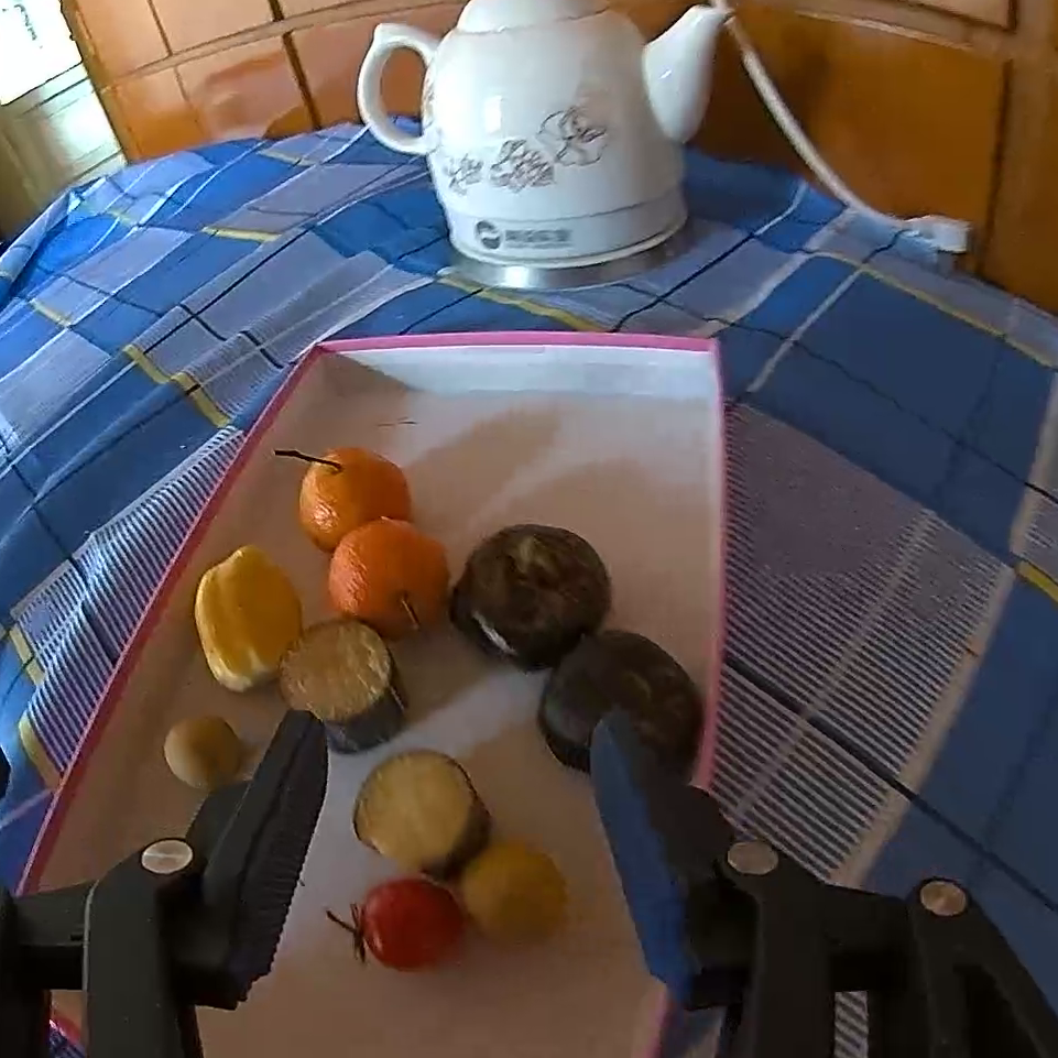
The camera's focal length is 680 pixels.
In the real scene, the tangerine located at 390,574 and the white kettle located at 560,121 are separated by 23.8 cm, point to point.
